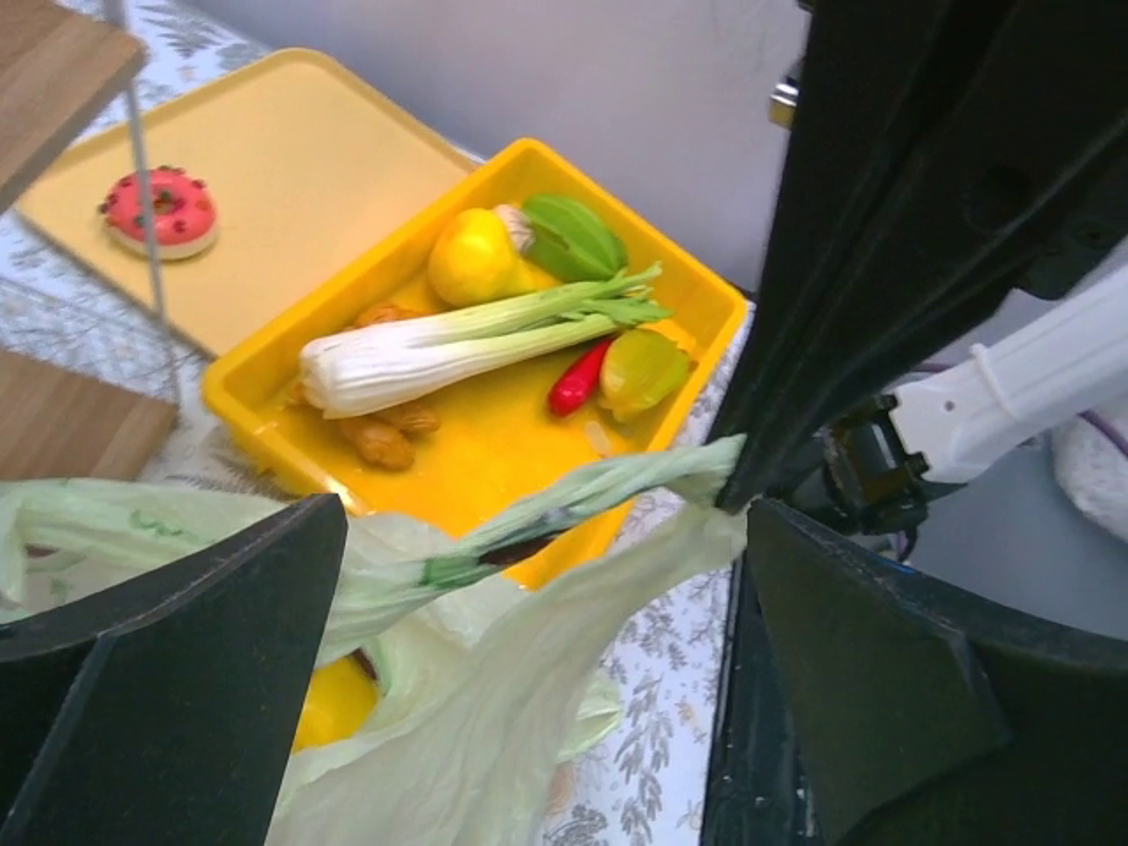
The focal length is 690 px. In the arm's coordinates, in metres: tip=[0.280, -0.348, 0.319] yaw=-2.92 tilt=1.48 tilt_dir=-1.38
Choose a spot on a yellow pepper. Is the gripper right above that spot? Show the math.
Yellow pepper: at (644, 369)
Going straight down, the gripper lands at: (543, 513)
Offset right in the picture ≈ 0.166 m
Offset up in the picture ≈ 0.270 m
Picture right, in the arm's axes = (cos(yaw), sin(yaw)) = (cos(-2.92), sin(-2.92)) = (-0.976, -0.220)
Picture up, in the arm's axes = (-sin(yaw), cos(yaw)) = (0.220, -0.976)
Move = offset right × picture right + offset up × picture up = 0.166 × (-0.976, -0.220) + 0.270 × (0.220, -0.976) = (-0.103, -0.300) m
Target = tip + move = (0.280, -0.348) + (-0.103, -0.300) = (0.177, -0.648) m
Length of the move = √((-0.103)² + (-0.300)²) = 0.317 m
Lined up (within 0.02 m)? 0.317 ≥ 0.02, so no
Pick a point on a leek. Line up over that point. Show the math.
Leek: at (362, 371)
Going straight down, the gripper lands at: (543, 513)
Offset right in the picture ≈ -0.038 m
Offset up in the picture ≈ 0.191 m
Picture right, in the arm's axes = (cos(yaw), sin(yaw)) = (cos(-2.92), sin(-2.92)) = (-0.976, -0.220)
Picture up, in the arm's axes = (-sin(yaw), cos(yaw)) = (0.220, -0.976)
Move = offset right × picture right + offset up × picture up = -0.038 × (-0.976, -0.220) + 0.191 × (0.220, -0.976) = (0.079, -0.178) m
Target = tip + move = (0.280, -0.348) + (0.079, -0.178) = (0.359, -0.526) m
Length of the move = √(0.079² + (-0.178)²) = 0.195 m
Lined up before the move (within 0.02 m)? 0.195 ≥ 0.02, so no
